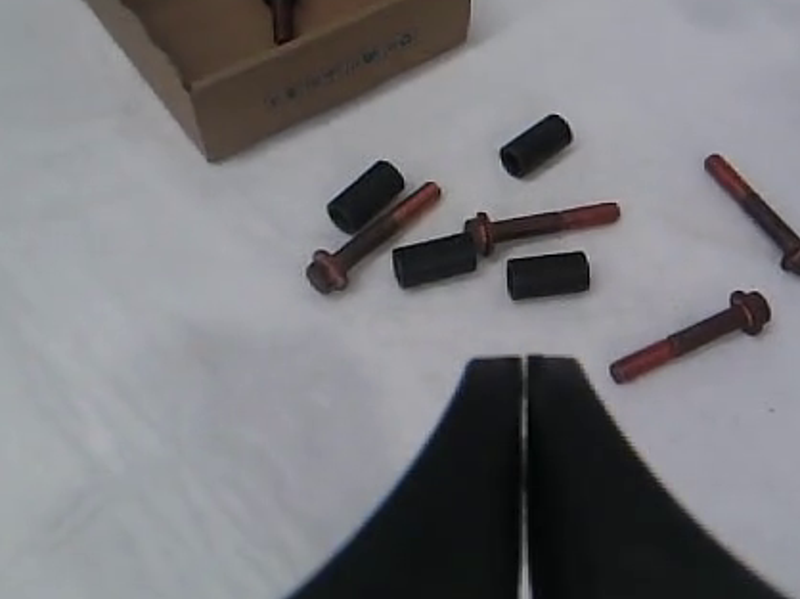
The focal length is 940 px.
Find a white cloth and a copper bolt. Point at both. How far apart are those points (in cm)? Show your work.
White cloth: at (150, 427), depth ≈ 36.3 cm
Copper bolt: at (328, 272), depth ≈ 39.6 cm
Offset in the image plane ≈ 8.3 cm
Depth offset = 39.6 - 36.3 = 3.3 cm
Distance = sqrt(offset in the image plane^2 + depth offset^2) = sqrt(8.3^2 + 3.3^2) = 8.9 cm
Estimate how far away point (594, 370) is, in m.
0.391
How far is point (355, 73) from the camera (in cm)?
45.9
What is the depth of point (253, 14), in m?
0.500
